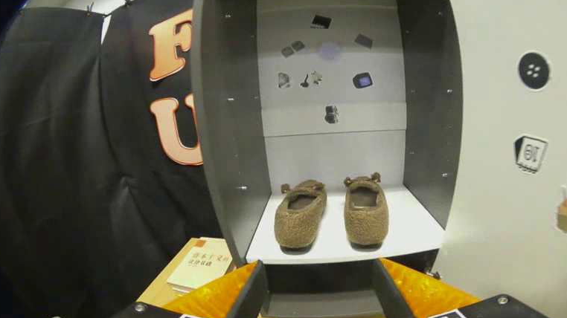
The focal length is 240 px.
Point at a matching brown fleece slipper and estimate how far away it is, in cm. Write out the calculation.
Position in the image: (298, 214)
Opposite edges: (277, 209), (320, 219)
Size in pixels = √((320 − 277)² + (219 − 209)²) = 44 px
True size ≈ 6.8 cm
Distance = focal length × true size ÷ size in pixels = 240 × 6.8 ÷ 44 = 37.1 cm
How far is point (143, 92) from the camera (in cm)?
74.8
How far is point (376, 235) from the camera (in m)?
0.347
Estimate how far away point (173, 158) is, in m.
0.821
